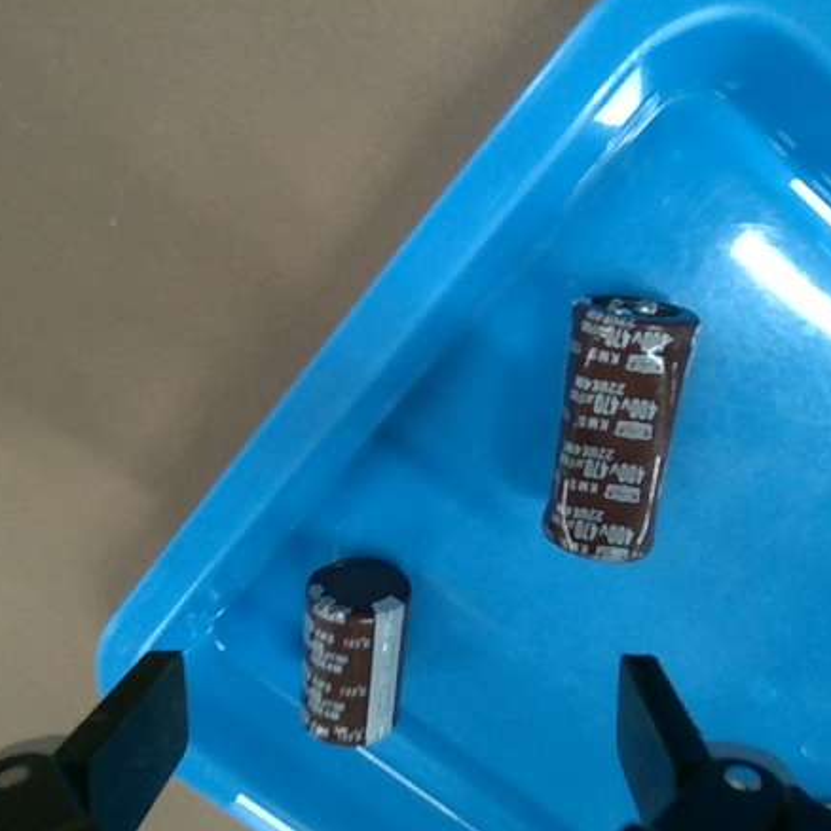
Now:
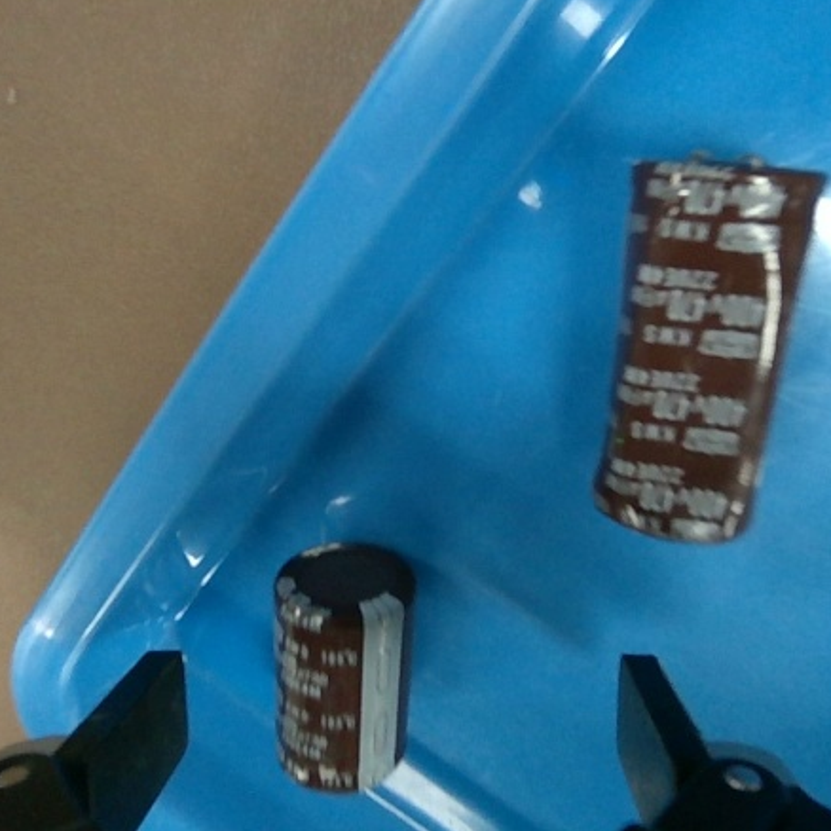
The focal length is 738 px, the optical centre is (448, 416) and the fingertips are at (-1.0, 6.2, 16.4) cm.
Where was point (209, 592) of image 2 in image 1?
[245, 595]
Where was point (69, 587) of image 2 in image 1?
[152, 587]
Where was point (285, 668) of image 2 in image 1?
[314, 651]
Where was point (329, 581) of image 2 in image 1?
[347, 586]
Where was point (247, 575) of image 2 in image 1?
[277, 582]
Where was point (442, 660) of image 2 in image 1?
[425, 647]
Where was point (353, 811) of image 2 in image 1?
[354, 765]
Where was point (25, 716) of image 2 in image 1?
[104, 686]
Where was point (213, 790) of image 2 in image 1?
[246, 746]
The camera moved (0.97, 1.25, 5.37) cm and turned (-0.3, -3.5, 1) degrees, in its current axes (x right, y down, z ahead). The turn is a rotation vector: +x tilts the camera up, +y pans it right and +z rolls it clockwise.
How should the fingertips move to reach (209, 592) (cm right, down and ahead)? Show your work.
Match in image 1: (245, 595)
Lens distortion: small
Corrected for the turn = (245, 595) rotated by (0.3, 3.5, -1) degrees = (296, 591)
Parallax in x = 296 - 209 = 87 px
Pixels from centre = 296 - 448 = -152 px
Depth = (focal length * move right - pixels from centre * move ahead) / parallax = (738 * 0.97 - (-152) * 5.37) / 87 = (715.86 - (-816.24)) / 87 = 1532.1 / 87 = 17.6 cm
Right of the camera = (x - centre x) * depth / focal length = (209 - 448) * 17.6 / 738 = -5.7 cm
Down from the camera = (y - centre y) * depth / focal length = (592 - 416) * 17.6 / 738 = 4.2 cm
Offset = (right, down, depth) - fingertips = (-5.7, 4.2, 17.6) - (-1.0, 6.2, 16.4) = (-4.7, -2.0, 1.2) cm
Would the fingertips close on that exact spot? no
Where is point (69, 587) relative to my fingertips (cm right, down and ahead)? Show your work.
Match in image 1: (152, 587)
Lens distortion: small
Corrected for the turn = (152, 587) rotated by (0.3, 3.5, -1) degrees = (206, 584)
Parallax in x = 206 - 69 = 137 px
Pixels from centre = 206 - 448 = -242 px
Depth = (focal length * move right - pixels from centre * move ahead) / parallax = (738 * 0.97 - (-242) * 5.37) / 137 = (715.86 - (-1299.54)) / 137 = 2015.4 / 137 = 14.7 cm
Right of the camera = (x - centre x) * depth / focal length = (69 - 448) * 14.7 / 738 = -7.5 cm
Down from the camera = (y - centre y) * depth / focal length = (587 - 416) * 14.7 / 738 = 3.4 cm
Offset = (right, down, depth) - fingertips = (-7.5, 3.4, 14.7) - (-1.0, 6.2, 16.4) = (-6.5, -2.8, -1.7) cm
Would the fingertips close on that exact spot? no
